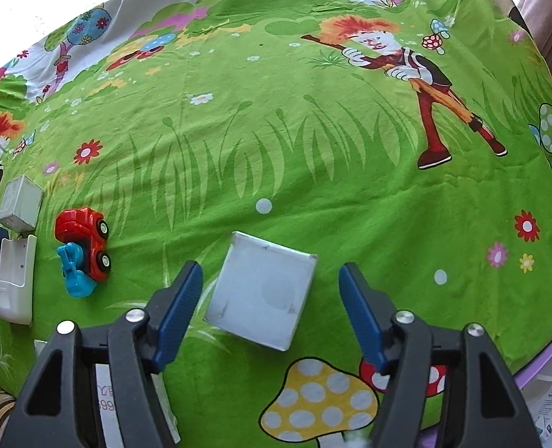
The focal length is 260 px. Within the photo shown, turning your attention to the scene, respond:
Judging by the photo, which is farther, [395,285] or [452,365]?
[395,285]

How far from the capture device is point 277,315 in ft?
0.345

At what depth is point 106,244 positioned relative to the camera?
158 mm

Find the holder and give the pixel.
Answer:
[13,280]

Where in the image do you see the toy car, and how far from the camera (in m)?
(85, 247), 0.138 m

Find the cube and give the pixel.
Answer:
[20,203]

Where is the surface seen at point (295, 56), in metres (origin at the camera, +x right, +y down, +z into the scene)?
(0.021, -0.169, 0.222)

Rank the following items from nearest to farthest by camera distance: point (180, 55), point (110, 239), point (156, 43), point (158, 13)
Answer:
1. point (110, 239)
2. point (180, 55)
3. point (156, 43)
4. point (158, 13)

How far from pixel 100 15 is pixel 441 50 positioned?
575 millimetres

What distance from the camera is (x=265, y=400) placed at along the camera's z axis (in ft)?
0.391

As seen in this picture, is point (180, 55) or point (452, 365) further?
point (180, 55)

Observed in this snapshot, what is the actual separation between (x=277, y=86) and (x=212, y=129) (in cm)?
7.1

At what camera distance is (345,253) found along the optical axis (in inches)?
5.73

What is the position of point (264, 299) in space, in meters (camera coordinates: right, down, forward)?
(-0.005, 0.033, 0.108)

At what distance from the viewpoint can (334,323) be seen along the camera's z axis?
132 millimetres

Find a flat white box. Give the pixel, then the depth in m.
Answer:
(263, 297), 0.108 m

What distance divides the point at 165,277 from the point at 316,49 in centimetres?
25.7

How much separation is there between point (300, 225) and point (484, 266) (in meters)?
0.133

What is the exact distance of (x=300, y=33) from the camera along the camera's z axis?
0.243 meters

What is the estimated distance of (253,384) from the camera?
12.3cm

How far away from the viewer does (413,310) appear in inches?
5.11
